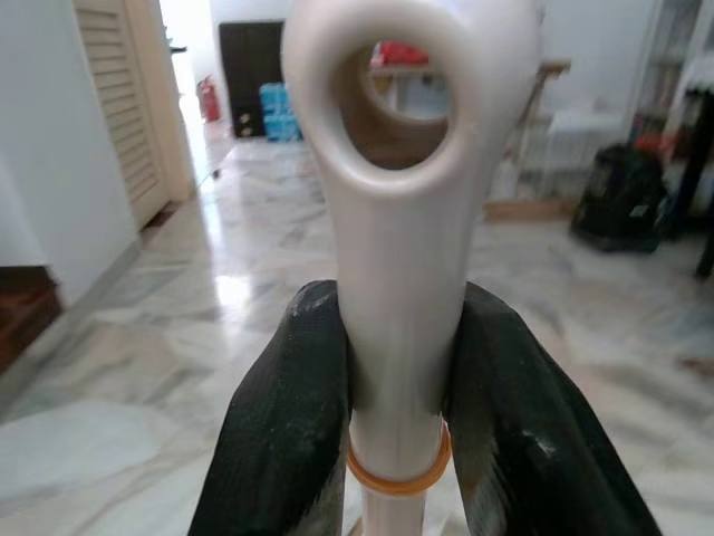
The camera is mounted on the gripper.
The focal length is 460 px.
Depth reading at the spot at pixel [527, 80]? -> The spot at pixel [527, 80] sits 7.2 cm from the camera.
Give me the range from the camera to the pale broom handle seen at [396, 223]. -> The pale broom handle seen at [396, 223] lies at roughly 6.1 cm from the camera.
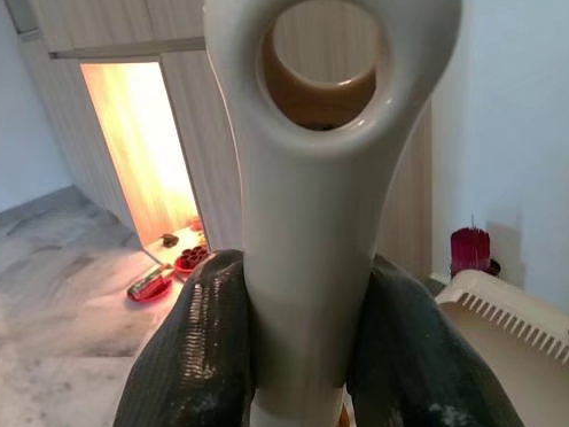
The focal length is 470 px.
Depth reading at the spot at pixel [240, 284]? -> The spot at pixel [240, 284] sits 7.7 cm from the camera.
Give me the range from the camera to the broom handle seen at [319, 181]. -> The broom handle seen at [319, 181] lies at roughly 6.1 cm from the camera.
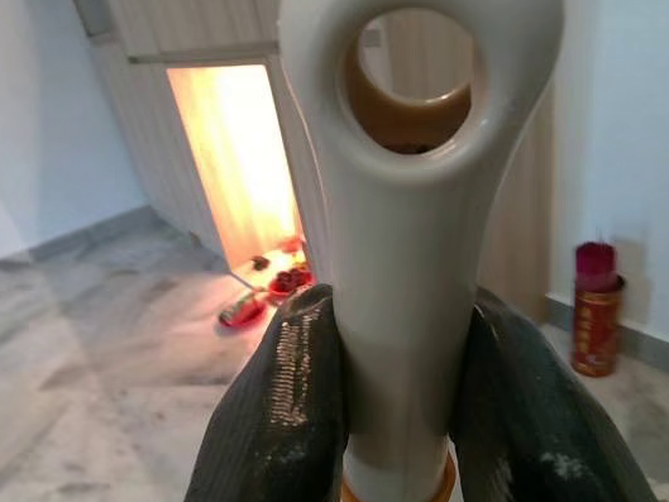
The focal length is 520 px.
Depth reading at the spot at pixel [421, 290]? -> The spot at pixel [421, 290] sits 6.6 cm from the camera.
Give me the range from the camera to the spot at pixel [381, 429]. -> The spot at pixel [381, 429] lies at roughly 8.1 cm from the camera.
